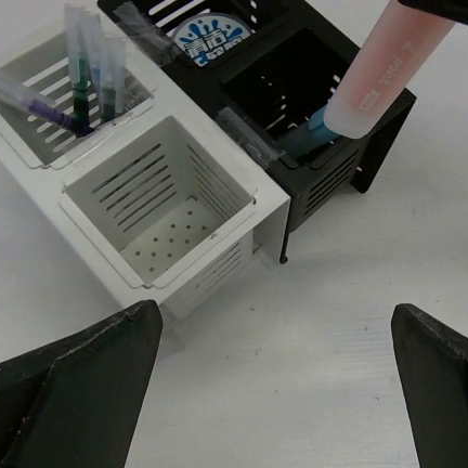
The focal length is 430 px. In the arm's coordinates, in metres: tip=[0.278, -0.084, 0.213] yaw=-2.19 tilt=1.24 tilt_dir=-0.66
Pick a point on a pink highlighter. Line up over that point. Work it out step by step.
Pink highlighter: pixel (404, 37)
Going straight down, the gripper lands at: (256, 372)
Error right in the picture ≈ 0.039 m
Error up in the picture ≈ 0.085 m
Picture right, in the arm's axes = (cos(yaw), sin(yaw)) = (cos(-2.19), sin(-2.19)) = (-0.580, -0.814)
Picture up, in the arm's axes = (-sin(yaw), cos(yaw)) = (0.814, -0.580)
Move = error right × picture right + error up × picture up = 0.039 × (-0.580, -0.814) + 0.085 × (0.814, -0.580) = (0.047, -0.081) m
New position = tip + move = (0.278, -0.084) + (0.047, -0.081) = (0.325, -0.165) m
Length of the move = √(0.047² + (-0.081)²) = 0.094 m
Lined up already (within 0.02 m)? 0.094 ≥ 0.02, so no
